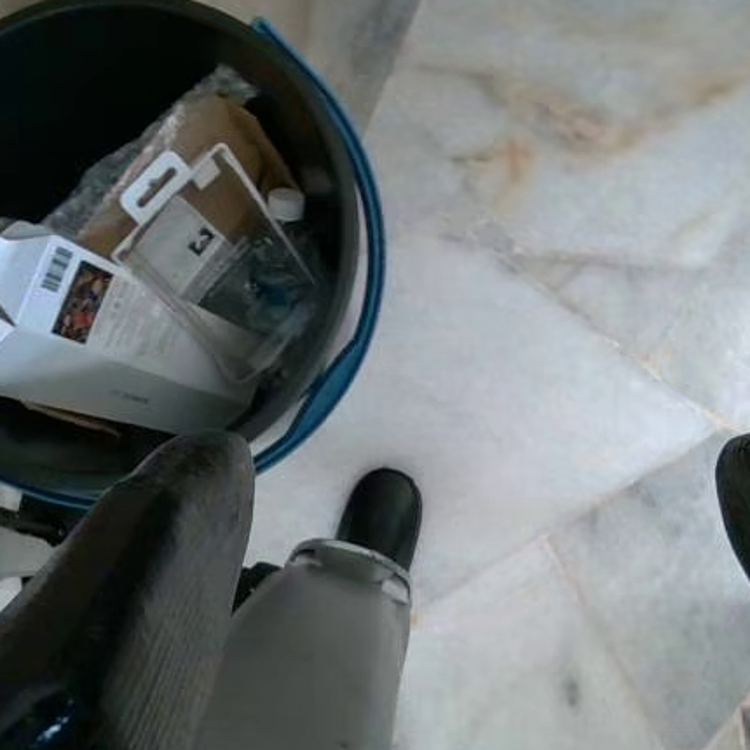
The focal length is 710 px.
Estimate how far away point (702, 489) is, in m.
0.66
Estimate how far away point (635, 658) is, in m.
0.66
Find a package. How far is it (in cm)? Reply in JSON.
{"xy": [61, 332], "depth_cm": 41.9}
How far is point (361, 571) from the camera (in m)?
0.31
